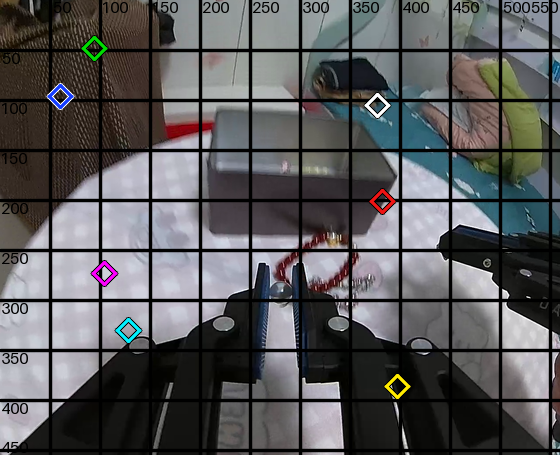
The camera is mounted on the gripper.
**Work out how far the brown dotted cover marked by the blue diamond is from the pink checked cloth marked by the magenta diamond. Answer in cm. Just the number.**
46

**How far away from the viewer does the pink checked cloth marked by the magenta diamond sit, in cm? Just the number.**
17

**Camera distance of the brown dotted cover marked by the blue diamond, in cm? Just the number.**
36

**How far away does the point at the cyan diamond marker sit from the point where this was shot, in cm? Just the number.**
15

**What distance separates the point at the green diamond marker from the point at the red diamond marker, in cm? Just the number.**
55

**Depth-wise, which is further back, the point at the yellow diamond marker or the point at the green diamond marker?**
point at the green diamond marker

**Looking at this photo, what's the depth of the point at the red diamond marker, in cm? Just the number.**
21

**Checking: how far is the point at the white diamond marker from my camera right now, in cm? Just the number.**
119

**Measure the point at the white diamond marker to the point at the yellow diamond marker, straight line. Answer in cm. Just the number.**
138

